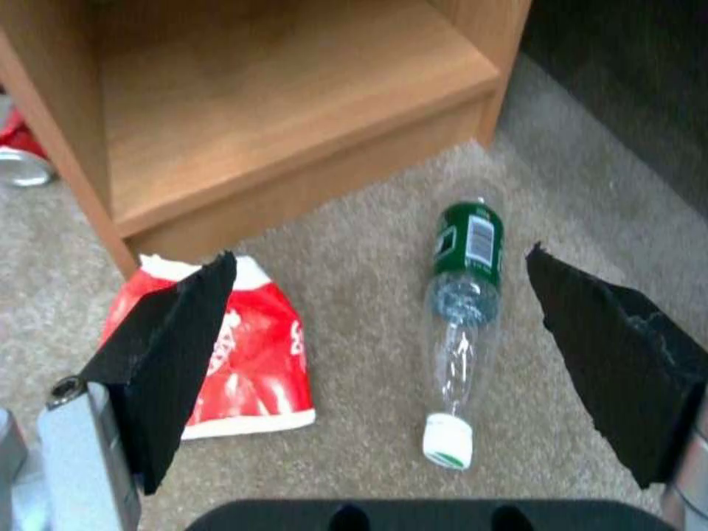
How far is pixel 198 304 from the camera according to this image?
99 mm

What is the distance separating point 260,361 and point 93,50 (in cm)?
31.3

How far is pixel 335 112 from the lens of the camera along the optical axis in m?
0.341

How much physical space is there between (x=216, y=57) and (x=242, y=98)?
0.067 meters

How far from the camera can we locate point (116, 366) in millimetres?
74

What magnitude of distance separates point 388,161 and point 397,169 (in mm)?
21

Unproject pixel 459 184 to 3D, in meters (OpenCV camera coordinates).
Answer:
(0.117, -0.071, 0.401)

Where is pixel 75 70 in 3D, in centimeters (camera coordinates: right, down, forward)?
(-22.6, -12.1, 28.8)

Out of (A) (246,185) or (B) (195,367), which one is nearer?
(B) (195,367)

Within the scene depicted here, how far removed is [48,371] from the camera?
29.2 cm

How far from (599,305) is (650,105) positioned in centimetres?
48.2

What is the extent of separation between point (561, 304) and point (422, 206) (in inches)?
11.16

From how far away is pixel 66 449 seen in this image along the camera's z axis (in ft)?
0.199

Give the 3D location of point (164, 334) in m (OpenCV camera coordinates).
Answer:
(-0.044, 0.011, 0.083)

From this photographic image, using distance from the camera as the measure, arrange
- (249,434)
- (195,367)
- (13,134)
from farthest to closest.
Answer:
(13,134) > (249,434) > (195,367)

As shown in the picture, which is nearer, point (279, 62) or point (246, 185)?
point (246, 185)

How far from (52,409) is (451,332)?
0.756ft

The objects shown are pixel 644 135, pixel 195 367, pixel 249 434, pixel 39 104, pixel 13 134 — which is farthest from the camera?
pixel 644 135

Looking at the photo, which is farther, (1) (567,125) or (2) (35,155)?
(1) (567,125)

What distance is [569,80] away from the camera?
462mm

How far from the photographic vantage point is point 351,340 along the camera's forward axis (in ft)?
1.011

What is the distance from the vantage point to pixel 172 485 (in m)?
0.251

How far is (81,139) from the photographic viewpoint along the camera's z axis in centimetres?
25.3
